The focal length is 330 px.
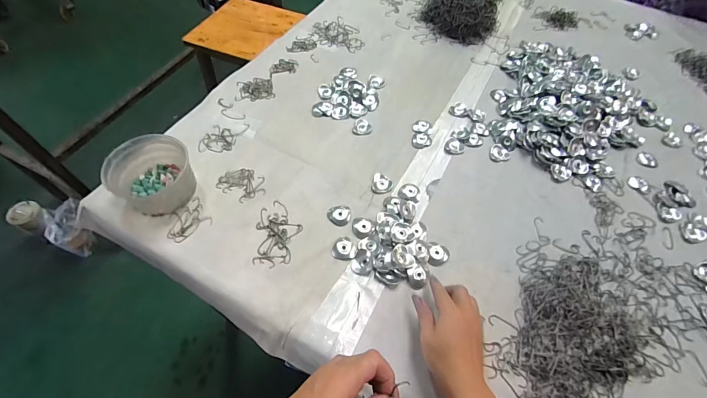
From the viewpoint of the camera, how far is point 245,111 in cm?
63.8

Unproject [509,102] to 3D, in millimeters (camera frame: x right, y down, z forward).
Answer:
(323, -200, 686)

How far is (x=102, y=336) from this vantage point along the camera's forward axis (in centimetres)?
113.4

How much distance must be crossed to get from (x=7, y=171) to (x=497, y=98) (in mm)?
1897

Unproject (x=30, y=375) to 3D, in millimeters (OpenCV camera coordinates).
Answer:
(-1028, 563, 1052)

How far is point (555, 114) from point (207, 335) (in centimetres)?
120.8

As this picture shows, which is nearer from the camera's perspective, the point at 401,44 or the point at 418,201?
the point at 418,201

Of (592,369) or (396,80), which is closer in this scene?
(592,369)

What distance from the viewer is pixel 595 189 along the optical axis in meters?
0.59

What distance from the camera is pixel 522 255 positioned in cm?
50.9

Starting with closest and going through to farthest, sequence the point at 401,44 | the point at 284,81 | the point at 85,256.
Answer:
the point at 284,81 < the point at 401,44 < the point at 85,256

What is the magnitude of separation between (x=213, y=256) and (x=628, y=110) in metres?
0.83

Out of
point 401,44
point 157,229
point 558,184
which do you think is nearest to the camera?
point 157,229

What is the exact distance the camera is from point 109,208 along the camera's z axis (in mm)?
512

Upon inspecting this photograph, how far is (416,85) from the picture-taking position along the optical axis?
0.70 meters

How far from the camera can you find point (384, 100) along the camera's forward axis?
26.46 inches

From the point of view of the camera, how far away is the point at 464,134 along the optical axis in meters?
0.62

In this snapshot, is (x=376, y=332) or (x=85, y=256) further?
(x=85, y=256)

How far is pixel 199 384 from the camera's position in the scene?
1080mm

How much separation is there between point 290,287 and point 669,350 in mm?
523

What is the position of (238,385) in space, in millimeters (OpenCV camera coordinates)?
(-379, 617, 1091)

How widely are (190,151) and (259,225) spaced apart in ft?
0.65

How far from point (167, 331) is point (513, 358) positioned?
114.9 cm
